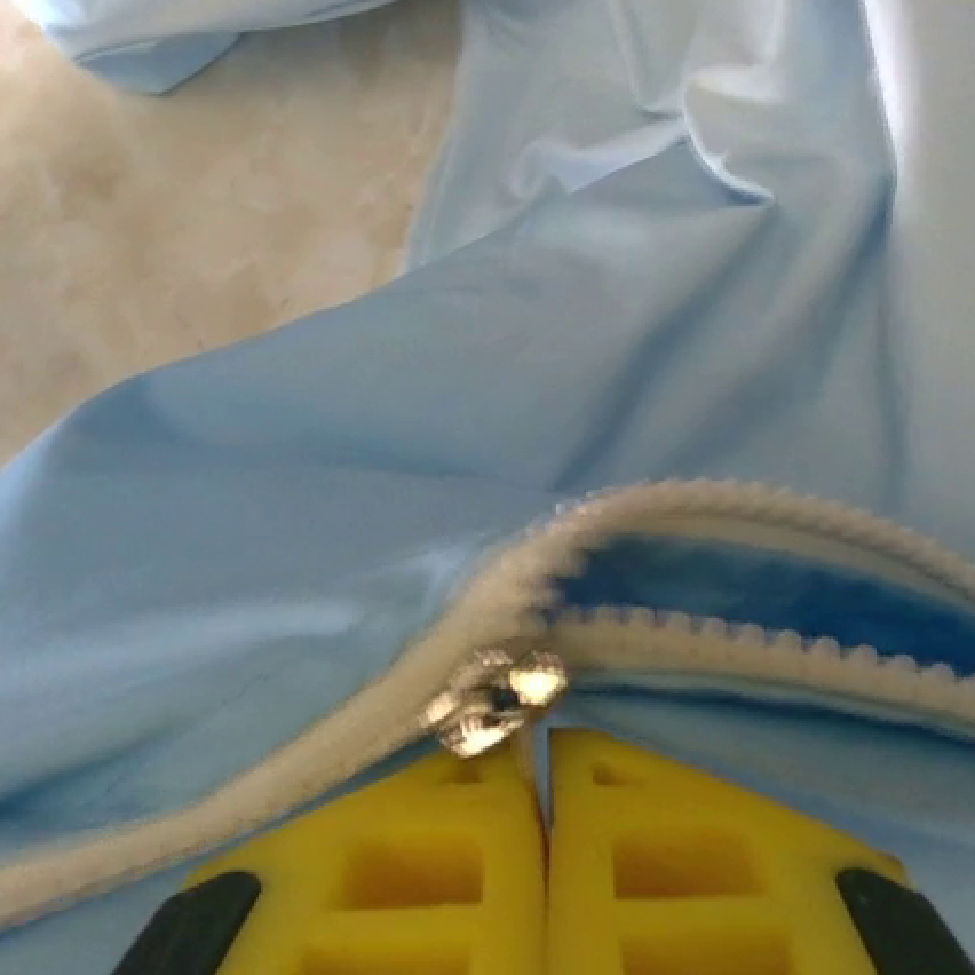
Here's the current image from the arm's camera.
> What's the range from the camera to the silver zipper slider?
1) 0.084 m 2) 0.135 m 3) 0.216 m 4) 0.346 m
1
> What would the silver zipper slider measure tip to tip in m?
0.013 m
